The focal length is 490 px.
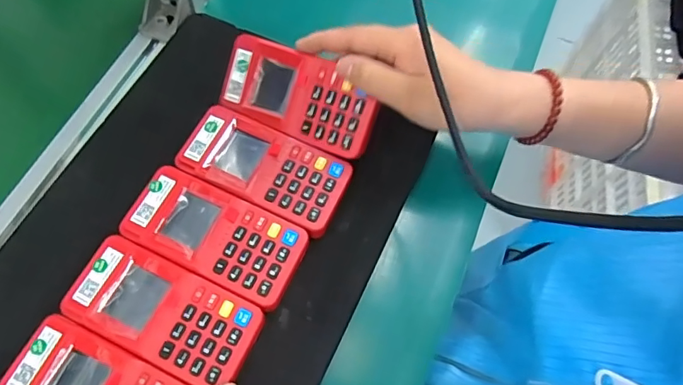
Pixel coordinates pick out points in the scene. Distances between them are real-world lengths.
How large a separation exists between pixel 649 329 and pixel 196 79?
0.366 meters

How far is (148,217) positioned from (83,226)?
0.080 meters

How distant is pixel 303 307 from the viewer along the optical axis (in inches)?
13.01

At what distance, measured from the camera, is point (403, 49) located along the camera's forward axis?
33.2 cm

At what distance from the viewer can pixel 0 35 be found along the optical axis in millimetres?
684

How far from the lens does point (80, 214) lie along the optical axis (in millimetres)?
369

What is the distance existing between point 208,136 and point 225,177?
37 millimetres

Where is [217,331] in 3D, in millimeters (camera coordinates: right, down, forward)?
(-80, 89, 302)

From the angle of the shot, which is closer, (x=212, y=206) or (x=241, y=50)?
(x=212, y=206)

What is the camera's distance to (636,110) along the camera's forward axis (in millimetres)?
341

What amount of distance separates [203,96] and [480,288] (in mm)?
285

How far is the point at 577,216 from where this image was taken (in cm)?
20.2

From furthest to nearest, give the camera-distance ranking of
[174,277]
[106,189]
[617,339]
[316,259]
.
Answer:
[106,189]
[316,259]
[174,277]
[617,339]

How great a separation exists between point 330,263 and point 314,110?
113 mm

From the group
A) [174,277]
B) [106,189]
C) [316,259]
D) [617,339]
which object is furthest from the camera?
[106,189]

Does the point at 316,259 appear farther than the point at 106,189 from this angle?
No

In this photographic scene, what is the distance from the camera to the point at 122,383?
283 millimetres

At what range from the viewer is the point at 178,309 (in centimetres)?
30.5

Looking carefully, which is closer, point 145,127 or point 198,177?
point 198,177

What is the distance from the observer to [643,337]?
0.219 metres

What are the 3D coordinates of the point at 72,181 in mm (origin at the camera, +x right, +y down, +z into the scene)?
(-214, -9, 371)

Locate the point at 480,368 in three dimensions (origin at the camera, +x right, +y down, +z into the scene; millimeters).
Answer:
(98, 128, 358)

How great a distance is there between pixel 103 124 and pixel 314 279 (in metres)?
0.216
